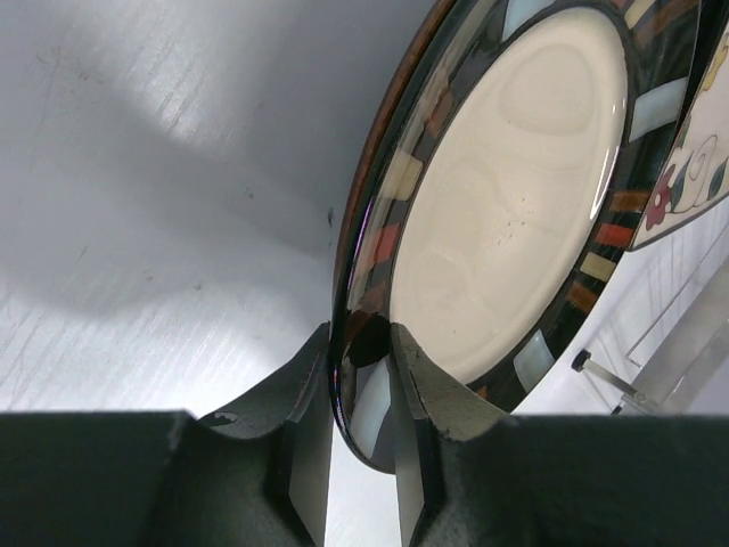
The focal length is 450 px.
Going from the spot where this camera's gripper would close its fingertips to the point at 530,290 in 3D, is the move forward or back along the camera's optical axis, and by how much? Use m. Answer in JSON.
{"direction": "forward", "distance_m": 0.085}

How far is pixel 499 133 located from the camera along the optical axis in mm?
169

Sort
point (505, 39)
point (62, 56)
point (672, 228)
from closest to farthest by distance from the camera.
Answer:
point (62, 56)
point (505, 39)
point (672, 228)

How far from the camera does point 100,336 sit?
0.127 meters

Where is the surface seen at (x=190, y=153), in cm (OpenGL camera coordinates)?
(-4.7, 3.4, -11.8)

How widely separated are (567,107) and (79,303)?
0.622 feet

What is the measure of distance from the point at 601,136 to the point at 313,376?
0.617 feet

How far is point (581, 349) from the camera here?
1.443ft

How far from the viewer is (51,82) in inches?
3.69

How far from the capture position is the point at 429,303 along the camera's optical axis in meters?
0.187

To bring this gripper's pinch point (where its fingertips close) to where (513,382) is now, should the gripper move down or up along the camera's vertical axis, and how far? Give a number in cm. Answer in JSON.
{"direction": "down", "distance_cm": 3.8}

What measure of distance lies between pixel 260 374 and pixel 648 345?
0.603 metres

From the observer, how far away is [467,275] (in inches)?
7.82

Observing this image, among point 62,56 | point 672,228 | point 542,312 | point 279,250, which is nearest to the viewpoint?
point 62,56

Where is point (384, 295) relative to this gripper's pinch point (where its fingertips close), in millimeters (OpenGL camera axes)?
(7, 13, 16)

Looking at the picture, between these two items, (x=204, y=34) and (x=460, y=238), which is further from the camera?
(x=460, y=238)

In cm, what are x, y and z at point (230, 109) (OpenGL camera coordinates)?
(-3.7, 4.6, -11.9)

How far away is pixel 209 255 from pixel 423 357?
0.238 feet

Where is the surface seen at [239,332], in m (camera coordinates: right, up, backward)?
(-0.045, -0.018, -0.158)

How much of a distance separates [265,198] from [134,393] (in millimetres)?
76

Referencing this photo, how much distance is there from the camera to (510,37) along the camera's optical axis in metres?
0.121

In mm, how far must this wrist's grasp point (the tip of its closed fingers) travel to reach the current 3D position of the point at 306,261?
33

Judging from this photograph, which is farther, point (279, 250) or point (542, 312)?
point (542, 312)

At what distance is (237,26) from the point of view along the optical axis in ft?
0.361

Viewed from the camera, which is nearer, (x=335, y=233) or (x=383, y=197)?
(x=383, y=197)

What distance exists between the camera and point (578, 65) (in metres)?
0.172

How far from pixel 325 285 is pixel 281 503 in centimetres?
11.8
